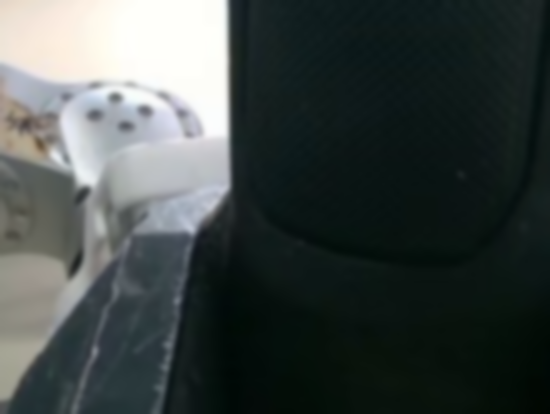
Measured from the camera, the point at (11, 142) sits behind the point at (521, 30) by 0.213 m.
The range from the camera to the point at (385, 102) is 0.062 m.
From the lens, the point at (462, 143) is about 0.062 m away.
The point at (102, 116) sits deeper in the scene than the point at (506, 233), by 0.206 m.
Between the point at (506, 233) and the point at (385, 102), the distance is 0.015 m.
